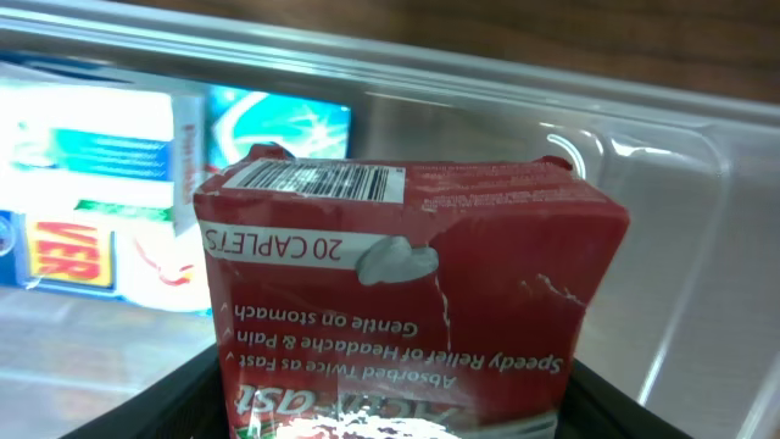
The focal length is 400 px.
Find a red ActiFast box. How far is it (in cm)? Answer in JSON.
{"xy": [405, 273], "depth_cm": 6.2}
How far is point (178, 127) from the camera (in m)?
0.134
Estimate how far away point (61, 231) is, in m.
0.153
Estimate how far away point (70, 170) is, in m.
0.136
